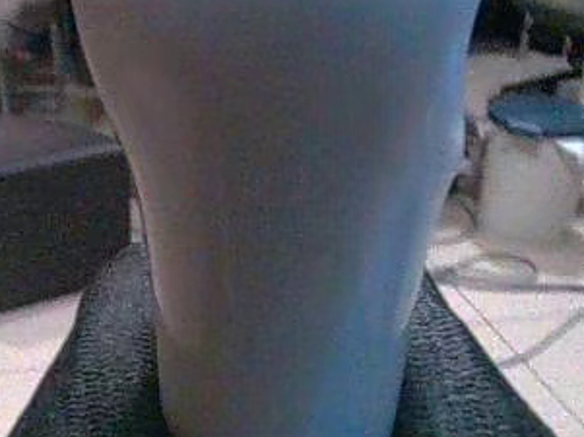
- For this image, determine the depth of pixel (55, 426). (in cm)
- Its depth is about 6.0 cm.
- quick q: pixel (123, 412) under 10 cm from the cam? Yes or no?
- Yes
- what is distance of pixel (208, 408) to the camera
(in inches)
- Looks like 2.4 in.
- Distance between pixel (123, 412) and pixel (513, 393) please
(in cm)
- approx 3.4 cm
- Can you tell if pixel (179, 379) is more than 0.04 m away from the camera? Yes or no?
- Yes
